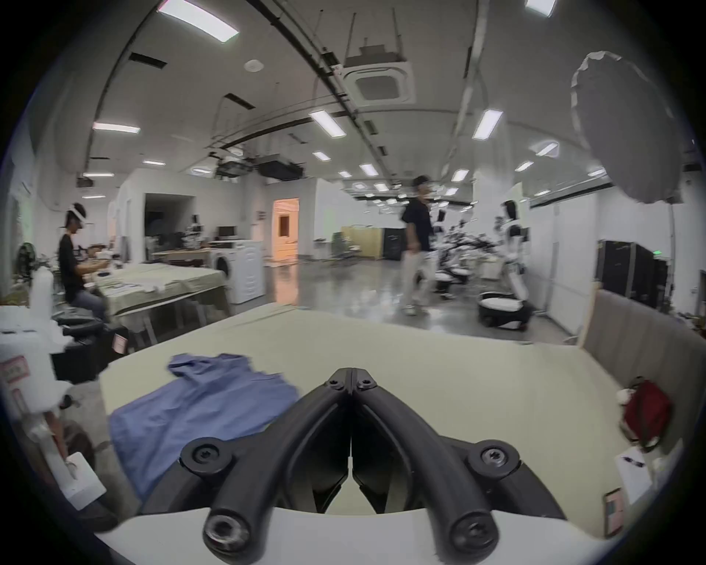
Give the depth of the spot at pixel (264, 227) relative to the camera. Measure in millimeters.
The spot at pixel (264, 227) sits about 7557 millimeters away.
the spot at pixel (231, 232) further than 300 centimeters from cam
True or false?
true
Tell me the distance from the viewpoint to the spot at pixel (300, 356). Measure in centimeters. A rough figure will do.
Around 74 centimeters.
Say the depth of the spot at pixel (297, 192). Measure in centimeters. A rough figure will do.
It's 700 centimeters away.
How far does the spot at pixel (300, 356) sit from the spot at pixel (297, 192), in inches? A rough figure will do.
It's about 293 inches.
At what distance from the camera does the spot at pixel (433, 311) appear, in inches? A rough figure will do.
It's 108 inches away.
